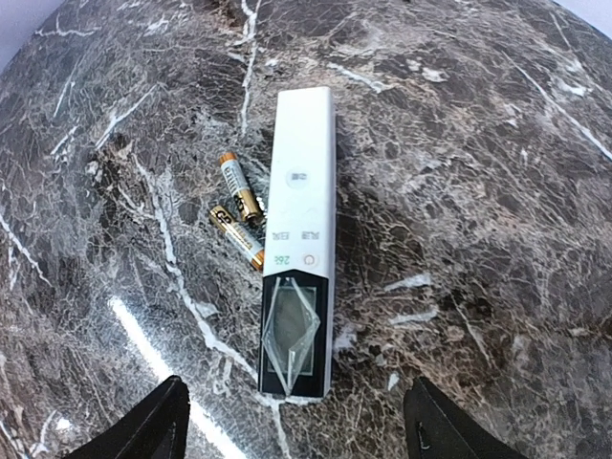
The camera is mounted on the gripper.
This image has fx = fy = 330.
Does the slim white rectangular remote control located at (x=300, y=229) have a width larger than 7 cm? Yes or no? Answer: no
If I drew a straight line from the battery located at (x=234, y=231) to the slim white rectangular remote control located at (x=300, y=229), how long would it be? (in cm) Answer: 4.2 cm
